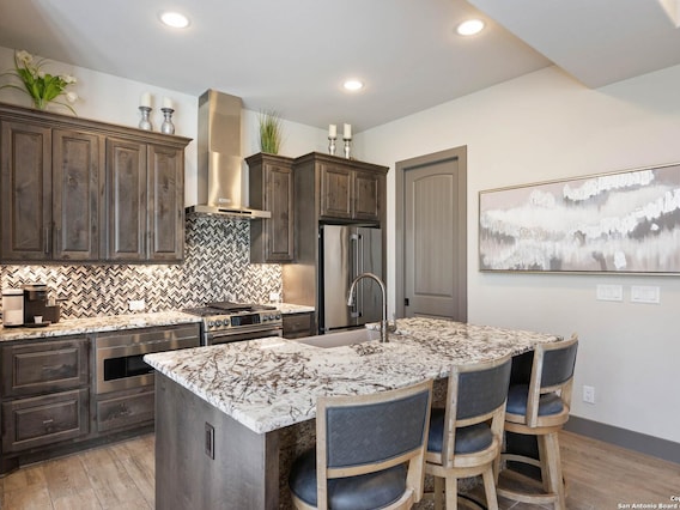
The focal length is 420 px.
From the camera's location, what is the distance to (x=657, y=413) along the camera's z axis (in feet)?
9.60

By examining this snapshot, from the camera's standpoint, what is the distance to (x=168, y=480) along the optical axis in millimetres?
1833

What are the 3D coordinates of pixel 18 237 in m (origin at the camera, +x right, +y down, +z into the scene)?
(-2.19, -0.12, 2.87)

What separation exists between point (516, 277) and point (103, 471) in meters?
3.44

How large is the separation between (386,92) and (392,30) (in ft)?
3.64

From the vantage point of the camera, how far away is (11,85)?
3101 mm

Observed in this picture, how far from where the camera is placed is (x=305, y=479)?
137cm

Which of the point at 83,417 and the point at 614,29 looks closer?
the point at 614,29

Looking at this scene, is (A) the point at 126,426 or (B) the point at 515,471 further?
(A) the point at 126,426

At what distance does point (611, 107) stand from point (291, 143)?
304 cm

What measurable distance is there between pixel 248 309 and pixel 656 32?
3452mm

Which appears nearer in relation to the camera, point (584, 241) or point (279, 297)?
point (584, 241)

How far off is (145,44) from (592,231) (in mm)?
3552

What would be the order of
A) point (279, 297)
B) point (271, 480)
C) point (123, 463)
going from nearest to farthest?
1. point (271, 480)
2. point (123, 463)
3. point (279, 297)

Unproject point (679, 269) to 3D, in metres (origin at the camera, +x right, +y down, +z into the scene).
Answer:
(2.23, 0.10, 2.80)

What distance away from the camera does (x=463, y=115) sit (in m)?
4.10

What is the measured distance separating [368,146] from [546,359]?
3682 millimetres

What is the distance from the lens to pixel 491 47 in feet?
10.2

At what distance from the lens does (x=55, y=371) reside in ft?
9.38

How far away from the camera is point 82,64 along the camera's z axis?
3.35 metres

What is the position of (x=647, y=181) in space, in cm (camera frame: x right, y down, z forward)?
(211, -51, 292)

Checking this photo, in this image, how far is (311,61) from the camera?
332 centimetres

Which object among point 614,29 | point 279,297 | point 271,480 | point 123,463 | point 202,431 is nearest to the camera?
point 271,480
